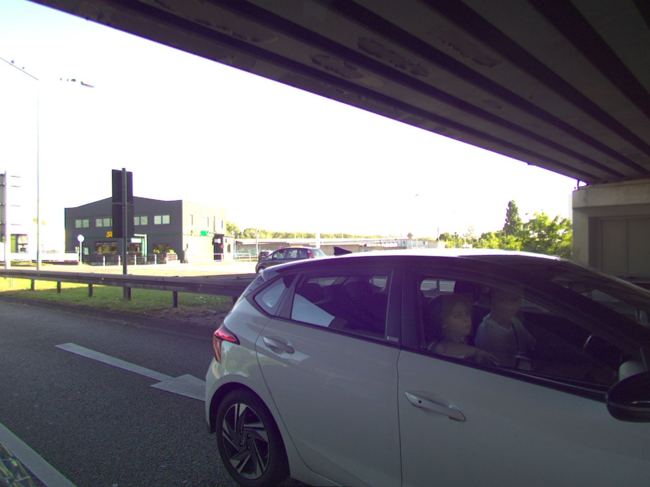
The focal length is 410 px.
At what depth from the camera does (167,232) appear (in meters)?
47.5

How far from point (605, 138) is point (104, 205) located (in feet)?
171

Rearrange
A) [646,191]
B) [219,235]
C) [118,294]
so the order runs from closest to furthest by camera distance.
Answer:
1. [118,294]
2. [646,191]
3. [219,235]

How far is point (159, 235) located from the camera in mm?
47659

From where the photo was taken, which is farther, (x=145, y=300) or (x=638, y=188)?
(x=638, y=188)

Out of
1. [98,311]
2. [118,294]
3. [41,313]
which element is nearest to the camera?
[98,311]

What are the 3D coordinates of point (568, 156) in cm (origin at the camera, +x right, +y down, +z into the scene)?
(957, -334, 1635)

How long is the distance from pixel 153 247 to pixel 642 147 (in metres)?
46.3

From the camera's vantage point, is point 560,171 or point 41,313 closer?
point 41,313

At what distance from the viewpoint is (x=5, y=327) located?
25.8ft

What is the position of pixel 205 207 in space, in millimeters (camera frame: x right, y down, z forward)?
(-15548, -4585, 52083)

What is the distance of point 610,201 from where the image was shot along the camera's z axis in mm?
21085

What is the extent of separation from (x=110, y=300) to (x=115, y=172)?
335 cm

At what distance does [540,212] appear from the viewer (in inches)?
1995

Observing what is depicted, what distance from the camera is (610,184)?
21.3 meters

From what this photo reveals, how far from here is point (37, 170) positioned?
735 inches

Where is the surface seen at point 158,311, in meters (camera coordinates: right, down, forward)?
(-3.58, 1.42, 8.55)

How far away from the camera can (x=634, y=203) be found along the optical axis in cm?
2043

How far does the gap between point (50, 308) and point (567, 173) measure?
21425 mm

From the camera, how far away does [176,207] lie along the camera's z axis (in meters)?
47.4

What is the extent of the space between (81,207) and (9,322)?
49598 mm

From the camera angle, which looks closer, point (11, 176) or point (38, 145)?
point (38, 145)

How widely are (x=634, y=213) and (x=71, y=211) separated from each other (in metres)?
57.0
